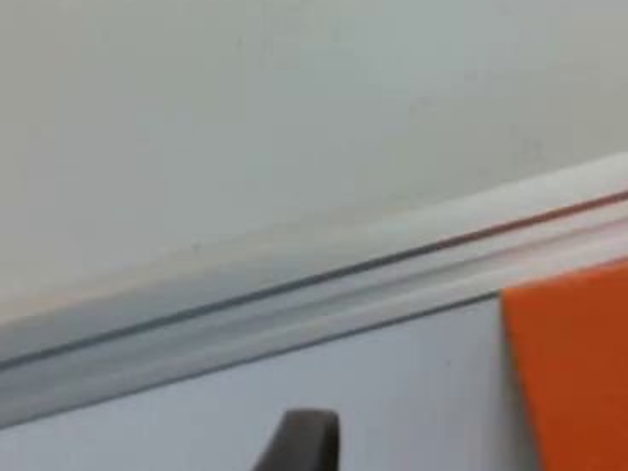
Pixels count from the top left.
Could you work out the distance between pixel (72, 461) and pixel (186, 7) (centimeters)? 8 cm
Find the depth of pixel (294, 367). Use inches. 7 in
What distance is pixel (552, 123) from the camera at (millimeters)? 177 mm
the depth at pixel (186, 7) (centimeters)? 19 cm
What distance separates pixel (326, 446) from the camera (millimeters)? 106 mm
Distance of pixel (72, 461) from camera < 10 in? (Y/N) Y
